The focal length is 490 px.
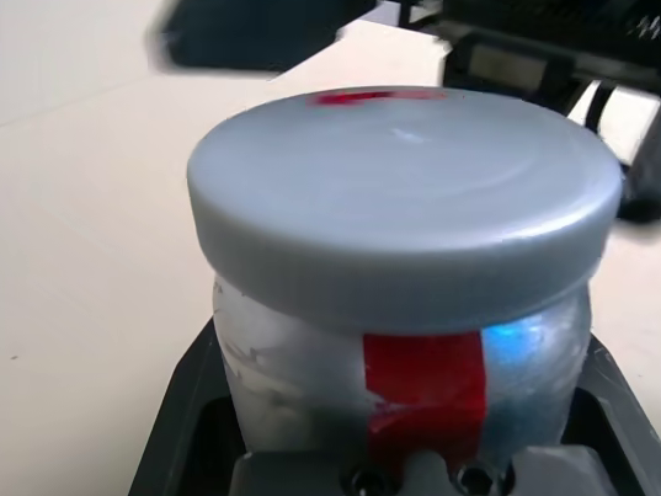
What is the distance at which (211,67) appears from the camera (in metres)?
0.122

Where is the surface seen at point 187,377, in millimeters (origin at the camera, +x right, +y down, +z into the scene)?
(-25, 23, 85)

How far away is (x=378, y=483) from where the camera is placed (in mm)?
61

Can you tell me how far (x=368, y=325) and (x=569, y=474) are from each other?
31 mm

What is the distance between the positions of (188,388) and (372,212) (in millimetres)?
47

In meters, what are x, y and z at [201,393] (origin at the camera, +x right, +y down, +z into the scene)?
(-0.022, 0.025, 0.082)

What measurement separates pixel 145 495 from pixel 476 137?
7.2 centimetres

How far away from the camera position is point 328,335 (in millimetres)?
64

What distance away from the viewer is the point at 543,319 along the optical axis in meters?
0.065

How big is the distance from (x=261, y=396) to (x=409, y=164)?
0.040 metres

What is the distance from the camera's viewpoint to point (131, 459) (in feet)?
0.658

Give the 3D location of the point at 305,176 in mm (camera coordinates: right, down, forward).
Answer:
(-3, -10, 68)

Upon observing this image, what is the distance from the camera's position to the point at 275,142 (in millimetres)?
76

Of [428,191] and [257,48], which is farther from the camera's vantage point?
[257,48]

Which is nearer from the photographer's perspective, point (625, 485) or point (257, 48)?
point (625, 485)

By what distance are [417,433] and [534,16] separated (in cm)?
11.1

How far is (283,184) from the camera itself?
6.6 cm

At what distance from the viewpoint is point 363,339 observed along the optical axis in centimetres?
6.3

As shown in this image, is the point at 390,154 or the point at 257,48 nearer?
the point at 390,154

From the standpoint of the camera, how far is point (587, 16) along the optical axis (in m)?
0.117

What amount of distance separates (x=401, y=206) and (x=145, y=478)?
0.053 metres
